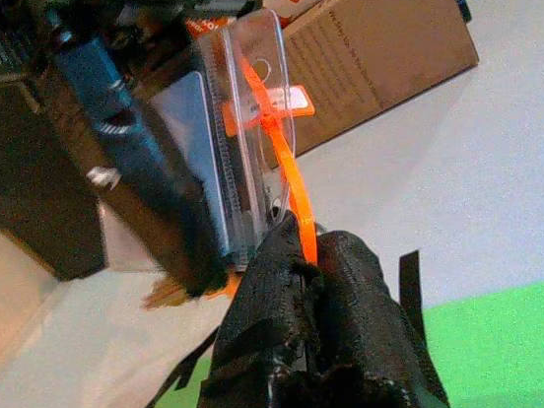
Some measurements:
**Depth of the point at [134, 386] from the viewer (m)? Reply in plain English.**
From the viewpoint of this photo, the point at [134, 386] is 0.450 m away.

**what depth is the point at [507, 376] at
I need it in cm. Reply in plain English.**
The point at [507, 376] is at a depth of 22.7 cm.

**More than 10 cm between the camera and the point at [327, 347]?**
no

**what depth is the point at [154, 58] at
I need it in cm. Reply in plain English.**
The point at [154, 58] appears at a camera distance of 12.7 cm.

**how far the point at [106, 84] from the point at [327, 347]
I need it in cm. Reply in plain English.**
The 3D distance between the point at [106, 84] and the point at [327, 347] comes to 8.1 cm.

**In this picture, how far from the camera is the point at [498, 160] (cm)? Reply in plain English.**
The point at [498, 160] lies at roughly 37.2 cm from the camera.

